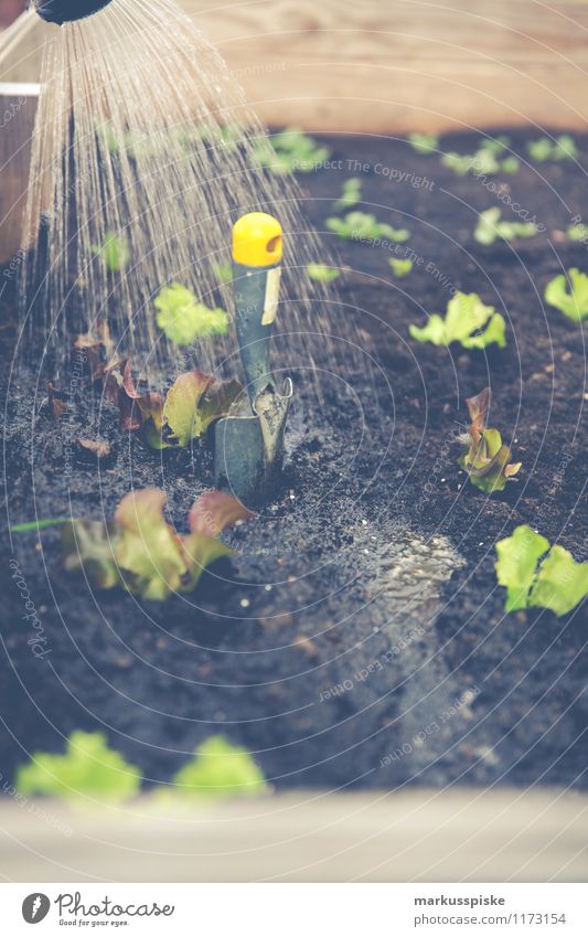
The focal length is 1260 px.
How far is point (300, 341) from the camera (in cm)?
92.6
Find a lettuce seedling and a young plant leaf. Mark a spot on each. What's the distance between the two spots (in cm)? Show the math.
Lettuce seedling: at (150, 543), depth ≈ 67.0 cm
Young plant leaf: at (81, 772), depth ≈ 61.8 cm
Offset in the image plane ≈ 11.3 cm
Depth offset = 67.0 - 61.8 = 5.2 cm
Straight-line distance = sqrt(offset in the image plane^2 + depth offset^2) = sqrt(11.3^2 + 5.2^2) = 12.4 cm
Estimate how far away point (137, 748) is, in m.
0.63
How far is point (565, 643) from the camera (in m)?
0.69
